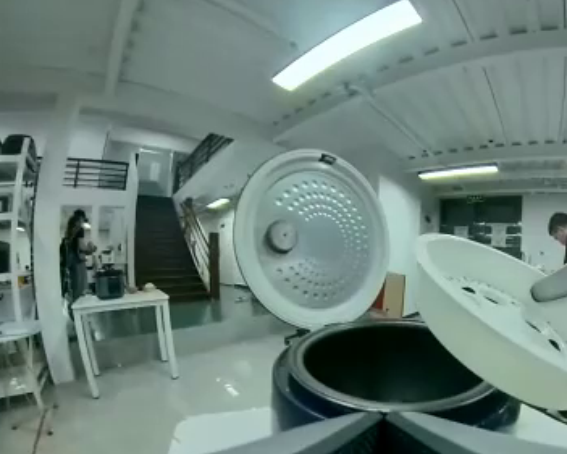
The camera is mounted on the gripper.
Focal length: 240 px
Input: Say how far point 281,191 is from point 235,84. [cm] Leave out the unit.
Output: 288
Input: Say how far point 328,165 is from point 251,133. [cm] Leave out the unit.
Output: 334
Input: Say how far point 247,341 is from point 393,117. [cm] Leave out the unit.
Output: 334
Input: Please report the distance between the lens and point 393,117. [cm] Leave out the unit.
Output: 280
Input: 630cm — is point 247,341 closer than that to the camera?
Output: Yes
